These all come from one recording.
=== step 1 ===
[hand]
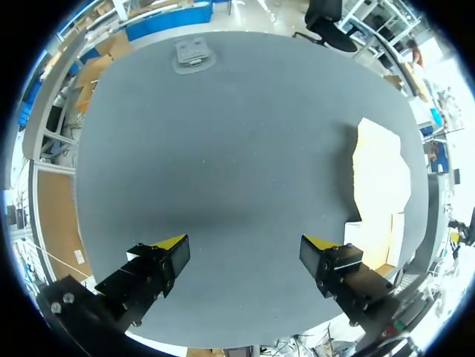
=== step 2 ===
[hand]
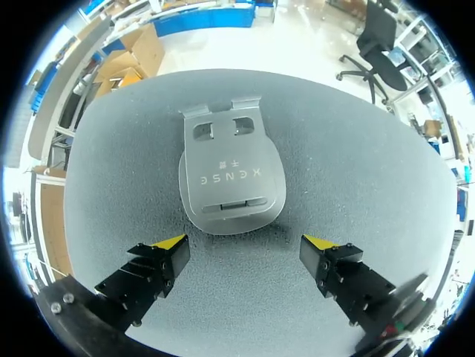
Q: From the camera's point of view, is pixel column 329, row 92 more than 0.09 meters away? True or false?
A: True
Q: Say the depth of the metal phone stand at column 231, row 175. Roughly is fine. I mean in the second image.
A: The depth of the metal phone stand at column 231, row 175 is 0.10 meters.
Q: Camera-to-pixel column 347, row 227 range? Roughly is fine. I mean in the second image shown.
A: Along the camera's viewing axis, pixel column 347, row 227 is 0.12 meters out.
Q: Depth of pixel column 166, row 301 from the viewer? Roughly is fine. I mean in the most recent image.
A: By my estimate, pixel column 166, row 301 is 0.11 meters from the camera.
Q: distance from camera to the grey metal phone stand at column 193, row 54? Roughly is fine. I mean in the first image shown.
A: In camera coordinates, the grey metal phone stand at column 193, row 54 has a depth of 0.20 meters.
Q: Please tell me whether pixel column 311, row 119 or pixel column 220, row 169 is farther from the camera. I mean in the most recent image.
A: For pixel column 311, row 119 versus pixel column 220, row 169, the deeper object is pixel column 311, row 119.
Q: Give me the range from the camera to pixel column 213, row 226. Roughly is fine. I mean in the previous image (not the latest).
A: Measured from the camera, pixel column 213, row 226 is 0.21 meters away.
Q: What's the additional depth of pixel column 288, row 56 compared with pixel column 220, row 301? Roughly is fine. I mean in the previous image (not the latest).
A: The front-to-back separation from pixel column 220, row 301 back to pixel column 288, row 56 is 0.05 meters.
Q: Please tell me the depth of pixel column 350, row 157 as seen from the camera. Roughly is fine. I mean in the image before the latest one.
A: From the lens, pixel column 350, row 157 is about 0.24 meters away.
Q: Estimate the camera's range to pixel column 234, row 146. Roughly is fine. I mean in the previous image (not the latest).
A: The depth at pixel column 234, row 146 is 0.22 meters.
